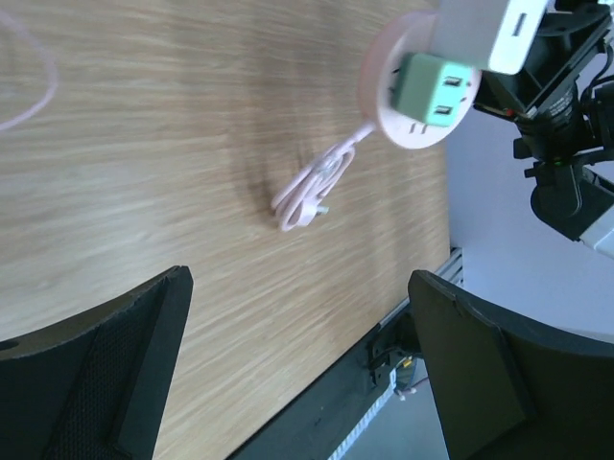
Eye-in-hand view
Prompt: Is the 1 inch opening of the gripper too small for the green plug at (436, 88)?
Response: Yes.

Prompt: Moving the socket horizontally to reach the white plug at (484, 24): right or left?
Response: Right.

Prompt: With respect to the socket at (382, 59), what is the relative position of the green plug at (436, 88) along the camera's left/right, up/down and forward/back axes?
Response: Right by 1.2 inches, then down by 1.1 inches, then back by 0.9 inches.

